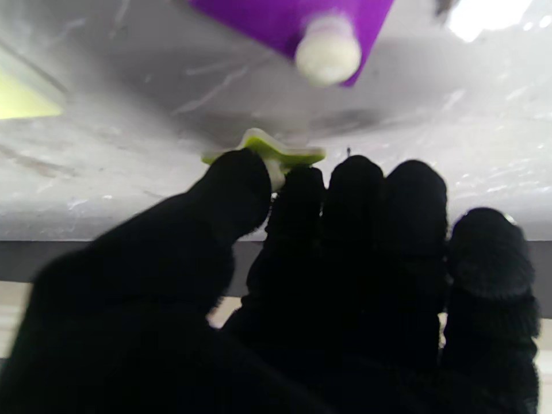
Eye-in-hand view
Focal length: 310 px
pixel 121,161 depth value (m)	0.159
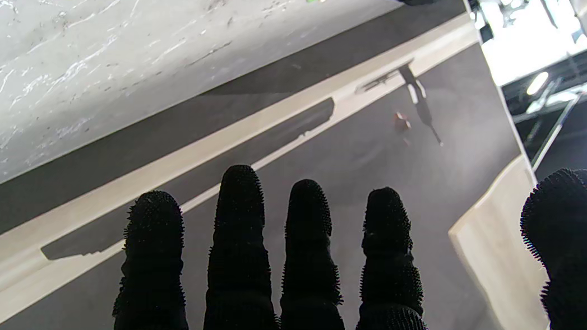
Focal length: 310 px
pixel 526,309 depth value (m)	0.927
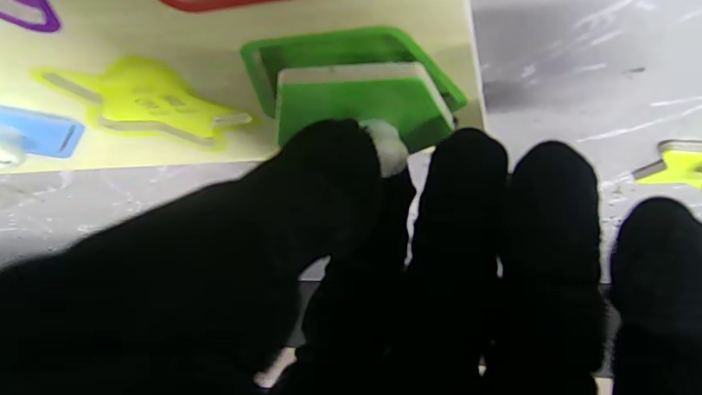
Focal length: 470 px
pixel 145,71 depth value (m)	0.108
